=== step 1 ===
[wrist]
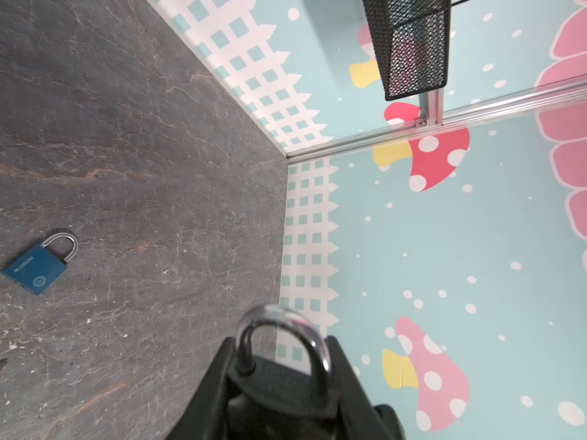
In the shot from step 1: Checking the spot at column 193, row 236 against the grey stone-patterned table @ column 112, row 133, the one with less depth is the grey stone-patterned table @ column 112, row 133.
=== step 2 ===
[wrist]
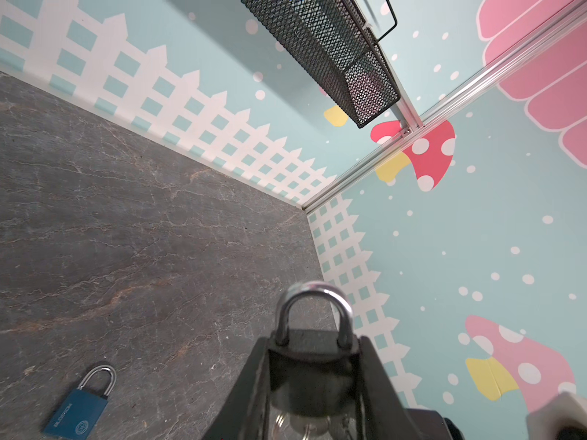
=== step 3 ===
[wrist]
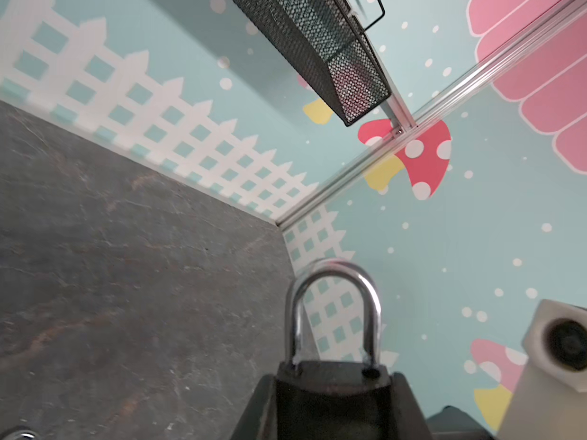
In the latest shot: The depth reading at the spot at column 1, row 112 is forty-five centimetres.
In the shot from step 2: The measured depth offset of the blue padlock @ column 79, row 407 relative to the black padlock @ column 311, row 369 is nineteen centimetres.
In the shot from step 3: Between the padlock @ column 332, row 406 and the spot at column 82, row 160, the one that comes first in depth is the padlock @ column 332, row 406.
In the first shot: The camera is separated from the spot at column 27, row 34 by twenty-five centimetres.
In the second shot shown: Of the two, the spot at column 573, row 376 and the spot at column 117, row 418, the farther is the spot at column 573, row 376.
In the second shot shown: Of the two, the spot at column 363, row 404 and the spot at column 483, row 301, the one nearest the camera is the spot at column 363, row 404.
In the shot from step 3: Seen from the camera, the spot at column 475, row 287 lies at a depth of sixty centimetres.
